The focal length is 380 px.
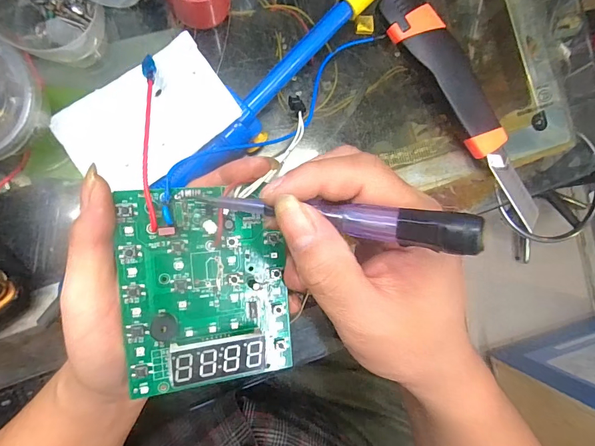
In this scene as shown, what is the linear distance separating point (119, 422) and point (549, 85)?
1.406 feet

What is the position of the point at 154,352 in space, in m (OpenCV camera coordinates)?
(-0.078, 0.071, 0.211)

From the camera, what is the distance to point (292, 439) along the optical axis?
0.348m

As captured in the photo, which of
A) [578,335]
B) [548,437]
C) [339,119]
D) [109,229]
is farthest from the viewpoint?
[578,335]

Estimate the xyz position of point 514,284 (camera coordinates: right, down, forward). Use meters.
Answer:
(0.727, 0.206, 1.257)

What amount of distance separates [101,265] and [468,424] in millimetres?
222

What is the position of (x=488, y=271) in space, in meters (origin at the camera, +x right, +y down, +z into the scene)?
(0.620, 0.158, 1.216)

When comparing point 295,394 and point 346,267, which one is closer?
point 346,267

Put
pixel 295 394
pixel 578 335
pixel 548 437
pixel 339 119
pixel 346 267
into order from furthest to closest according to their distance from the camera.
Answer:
pixel 578 335 → pixel 548 437 → pixel 295 394 → pixel 339 119 → pixel 346 267

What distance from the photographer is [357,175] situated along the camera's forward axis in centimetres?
15.8

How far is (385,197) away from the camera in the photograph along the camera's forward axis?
0.523ft

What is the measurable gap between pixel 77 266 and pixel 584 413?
3.670ft

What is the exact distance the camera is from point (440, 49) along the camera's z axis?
11.37 inches

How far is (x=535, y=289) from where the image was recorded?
127.8 centimetres

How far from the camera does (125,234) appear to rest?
20.2 cm

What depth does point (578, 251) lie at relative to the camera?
4.307ft

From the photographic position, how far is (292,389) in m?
0.477

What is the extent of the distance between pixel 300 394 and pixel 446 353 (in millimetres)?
339

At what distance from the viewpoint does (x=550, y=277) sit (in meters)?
1.286

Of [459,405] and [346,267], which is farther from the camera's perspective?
[459,405]

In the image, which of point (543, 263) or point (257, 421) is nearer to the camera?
point (257, 421)

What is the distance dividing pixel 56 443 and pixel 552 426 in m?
1.190

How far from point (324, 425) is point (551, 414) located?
861 mm
